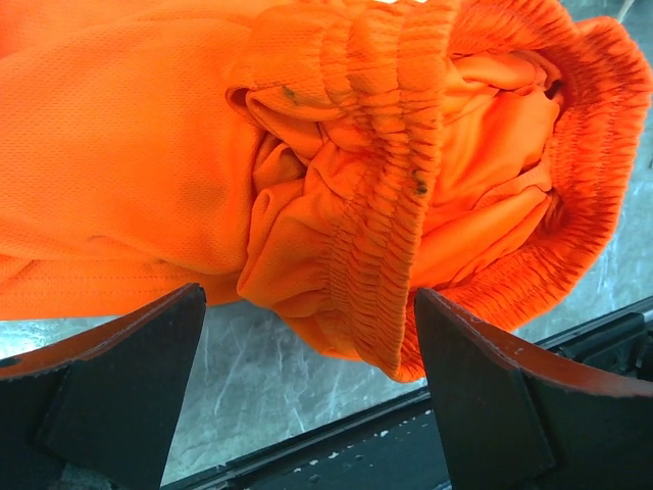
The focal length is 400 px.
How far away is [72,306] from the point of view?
181 mm

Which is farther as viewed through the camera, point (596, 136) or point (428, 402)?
point (428, 402)

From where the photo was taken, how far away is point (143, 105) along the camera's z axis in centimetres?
17.7

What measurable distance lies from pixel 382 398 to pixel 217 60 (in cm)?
22.6

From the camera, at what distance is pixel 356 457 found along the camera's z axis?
26.1 cm

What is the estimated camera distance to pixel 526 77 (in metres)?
0.239

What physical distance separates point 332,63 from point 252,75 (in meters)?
0.033

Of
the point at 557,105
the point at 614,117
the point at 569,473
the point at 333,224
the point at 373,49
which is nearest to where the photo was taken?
the point at 569,473

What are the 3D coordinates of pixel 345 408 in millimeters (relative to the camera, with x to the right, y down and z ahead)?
(13, 104, 258)

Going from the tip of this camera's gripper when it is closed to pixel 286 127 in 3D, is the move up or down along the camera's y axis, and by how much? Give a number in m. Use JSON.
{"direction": "up", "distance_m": 0.068}

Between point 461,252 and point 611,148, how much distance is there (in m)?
0.106

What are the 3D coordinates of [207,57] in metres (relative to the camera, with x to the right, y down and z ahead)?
(-0.055, -0.089, 0.185)

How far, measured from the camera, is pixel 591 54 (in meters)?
0.221

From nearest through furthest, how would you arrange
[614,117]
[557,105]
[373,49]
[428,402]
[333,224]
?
[373,49], [333,224], [614,117], [557,105], [428,402]

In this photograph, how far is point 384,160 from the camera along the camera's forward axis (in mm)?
158

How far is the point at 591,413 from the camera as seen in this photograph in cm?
5.1

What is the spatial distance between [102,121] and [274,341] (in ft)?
0.468

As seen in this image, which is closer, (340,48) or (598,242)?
(340,48)

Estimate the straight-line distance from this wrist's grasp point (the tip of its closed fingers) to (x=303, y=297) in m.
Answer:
0.045

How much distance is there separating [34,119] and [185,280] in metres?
0.092

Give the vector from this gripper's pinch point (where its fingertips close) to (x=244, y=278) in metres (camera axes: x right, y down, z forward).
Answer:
(-0.033, -0.003, 0.041)

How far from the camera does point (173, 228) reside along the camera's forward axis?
18.3 centimetres

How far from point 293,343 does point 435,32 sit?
0.180 meters

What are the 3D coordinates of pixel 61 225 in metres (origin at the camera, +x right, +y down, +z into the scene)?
(-0.109, -0.009, 0.164)

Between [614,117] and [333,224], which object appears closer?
[333,224]

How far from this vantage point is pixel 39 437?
0.065 meters

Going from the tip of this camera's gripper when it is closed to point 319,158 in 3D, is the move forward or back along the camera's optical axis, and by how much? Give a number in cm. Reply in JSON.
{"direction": "forward", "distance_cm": 2.5}
